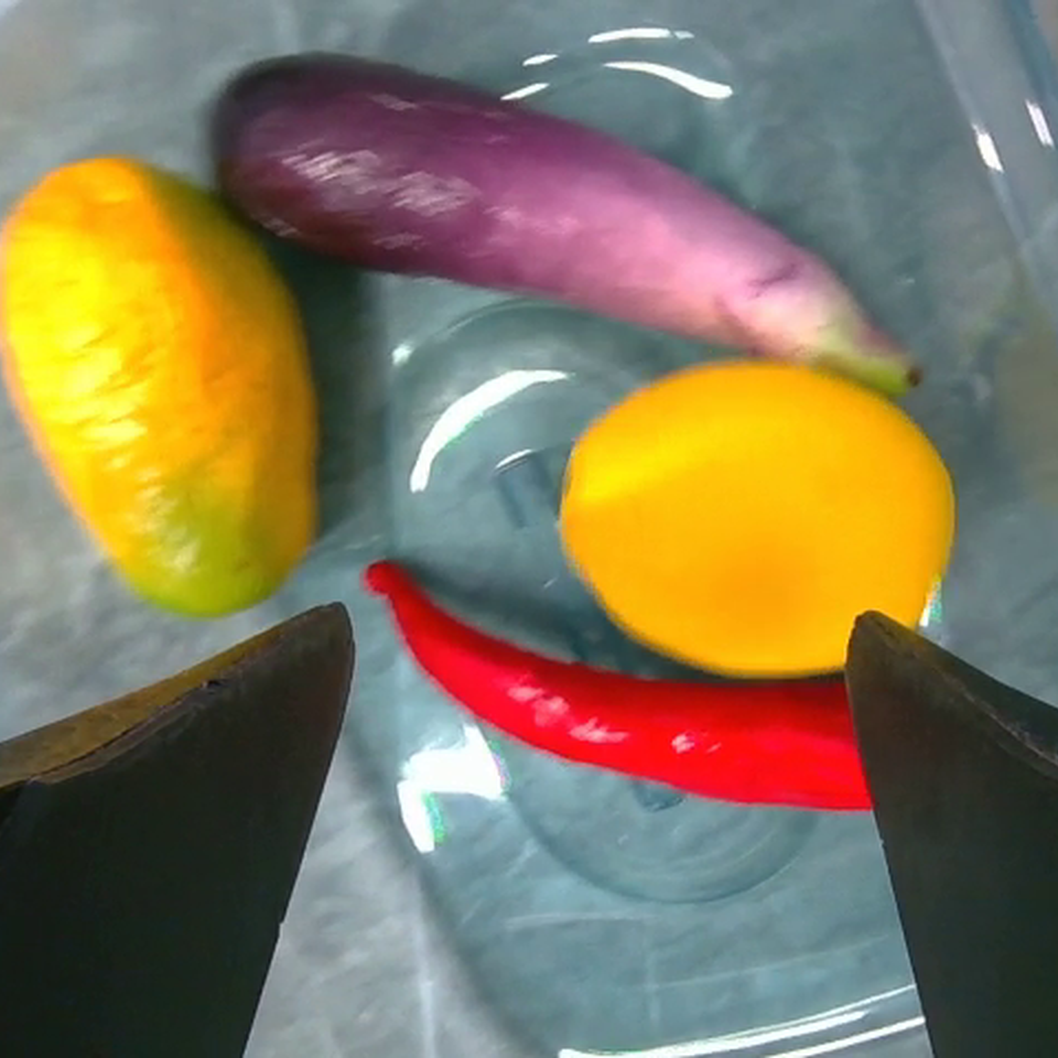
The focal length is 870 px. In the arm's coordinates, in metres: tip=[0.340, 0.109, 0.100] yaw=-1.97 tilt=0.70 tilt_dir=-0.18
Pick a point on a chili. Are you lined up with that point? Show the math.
Chili: pixel (750, 743)
Spot straight below the gripper: (635, 573)
Offset right in the picture ≈ 0.026 m
Offset up in the picture ≈ -0.043 m
Picture right, in the arm's axes = (cos(yaw), sin(yaw)) = (cos(-1.97), sin(-1.97)) = (-0.389, -0.921)
Picture up, in the arm's axes = (-sin(yaw), cos(yaw)) = (0.921, -0.389)
Move = offset right * picture right + offset up * picture up = 0.026 * (-0.389, -0.921) + (-0.043) * (0.921, -0.389) = (-0.050, -0.007) m
New position = tip + move = (0.340, 0.109) + (-0.050, -0.007) = (0.290, 0.102) m
Length of the move = sqrt((-0.050)^2 + (-0.007)^2) = 0.050 m
Lined up (within 0.02 m)? 0.050 >= 0.02, so no
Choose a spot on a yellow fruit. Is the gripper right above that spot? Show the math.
Yellow fruit: pixel (750, 505)
Spot straight below the gripper: (635, 573)
Offset right in the picture ≈ 0.025 m
Offset up in the picture ≈ 0.016 m
Picture right, in the arm's axes = (cos(yaw), sin(yaw)) = (cos(-1.97), sin(-1.97)) = (-0.389, -0.921)
Picture up, in the arm's axes = (-sin(yaw), cos(yaw)) = (0.921, -0.389)
Move = offset right * picture right + offset up * picture up = 0.025 * (-0.389, -0.921) + 0.016 * (0.921, -0.389) = (0.005, -0.029) m
New position = tip + move = (0.340, 0.109) + (0.005, -0.029) = (0.345, 0.080) m
Length of the move = sqrt(0.005^2 + (-0.029)^2) = 0.029 m
Lined up (within 0.02 m)? 0.029 >= 0.02, so no
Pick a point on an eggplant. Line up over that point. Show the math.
Eggplant: pixel (389, 166)
Spot straight below the gripper: (635, 573)
Offset right in the picture ≈ -0.053 m
Offset up in the picture ≈ 0.086 m
Picture right, in the arm's axes = (cos(yaw), sin(yaw)) = (cos(-1.97), sin(-1.97)) = (-0.389, -0.921)
Picture up, in the arm's axes = (-sin(yaw), cos(yaw)) = (0.921, -0.389)
Move = offset right * picture right + offset up * picture up = -0.053 * (-0.389, -0.921) + 0.086 * (0.921, -0.389) = (0.100, 0.015) m
New position = tip + move = (0.340, 0.109) + (0.100, 0.015) = (0.440, 0.124) m
Length of the move = sqrt(0.100^2 + 0.015^2) = 0.101 m
Lined up before moving (within 0.02 m)? 0.101 >= 0.02, so no
